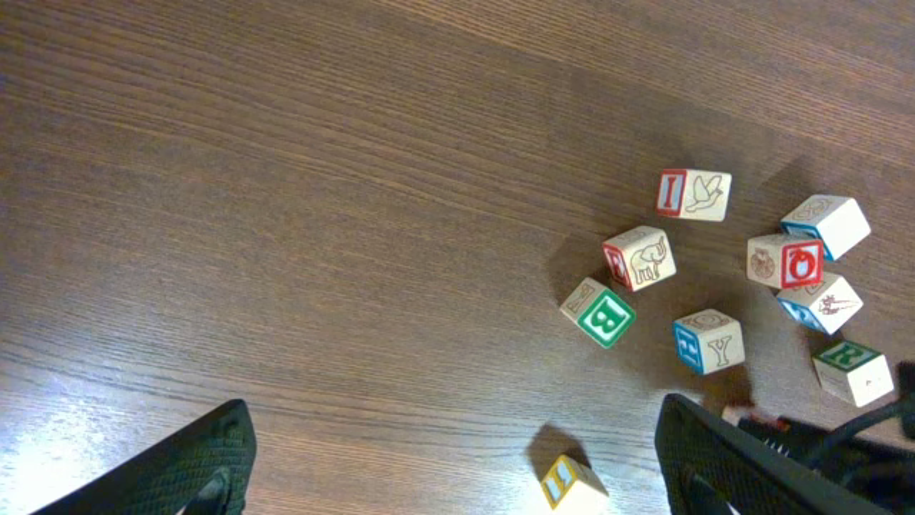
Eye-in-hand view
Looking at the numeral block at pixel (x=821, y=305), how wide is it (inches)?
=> 1.6 inches.
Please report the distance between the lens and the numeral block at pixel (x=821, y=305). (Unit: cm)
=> 30.9 centimetres.
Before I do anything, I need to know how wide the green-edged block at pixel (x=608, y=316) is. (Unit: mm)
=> 29 millimetres.
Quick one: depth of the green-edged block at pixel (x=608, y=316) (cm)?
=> 29.1 centimetres.
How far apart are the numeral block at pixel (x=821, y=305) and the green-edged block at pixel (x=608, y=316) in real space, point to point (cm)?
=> 15.2 centimetres.
